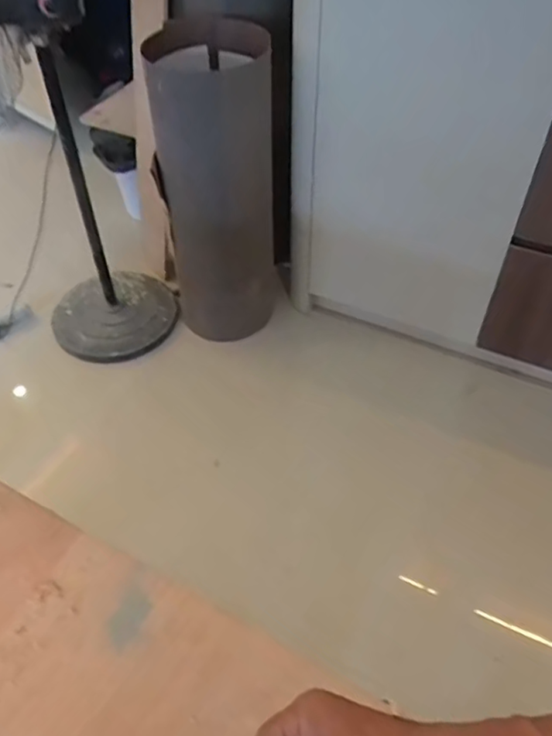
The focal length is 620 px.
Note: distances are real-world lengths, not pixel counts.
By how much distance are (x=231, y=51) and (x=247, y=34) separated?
0.193 feet

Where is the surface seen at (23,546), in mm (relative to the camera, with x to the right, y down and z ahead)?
(-288, 203, 699)

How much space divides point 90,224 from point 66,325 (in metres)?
0.319

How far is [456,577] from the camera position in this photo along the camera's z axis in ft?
5.595

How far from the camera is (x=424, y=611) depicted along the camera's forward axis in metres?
1.746

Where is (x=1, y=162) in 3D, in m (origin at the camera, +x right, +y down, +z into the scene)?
(-0.961, -0.720, 2.172)

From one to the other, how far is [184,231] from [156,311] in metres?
0.352

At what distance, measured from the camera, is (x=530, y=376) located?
6.169 feet

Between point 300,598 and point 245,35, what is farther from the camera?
point 300,598

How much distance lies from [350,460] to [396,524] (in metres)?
0.221

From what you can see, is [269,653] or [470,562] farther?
[470,562]

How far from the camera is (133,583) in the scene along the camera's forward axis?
671 mm

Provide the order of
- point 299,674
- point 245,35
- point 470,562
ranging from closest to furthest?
1. point 299,674
2. point 245,35
3. point 470,562

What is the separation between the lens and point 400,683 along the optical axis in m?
1.743

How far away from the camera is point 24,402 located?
201.4 cm

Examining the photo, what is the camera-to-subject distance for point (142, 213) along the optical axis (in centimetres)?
230.1

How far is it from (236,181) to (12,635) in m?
1.375

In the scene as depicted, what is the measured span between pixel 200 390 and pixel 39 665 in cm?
129.9

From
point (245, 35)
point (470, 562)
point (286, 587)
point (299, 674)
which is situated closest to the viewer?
point (299, 674)

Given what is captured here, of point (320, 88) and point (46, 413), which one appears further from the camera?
point (46, 413)

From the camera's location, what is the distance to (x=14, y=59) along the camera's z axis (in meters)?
1.412

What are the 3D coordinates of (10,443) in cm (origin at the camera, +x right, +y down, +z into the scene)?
(-85.6, 24.5, 198.5)

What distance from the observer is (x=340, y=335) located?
214.4 centimetres
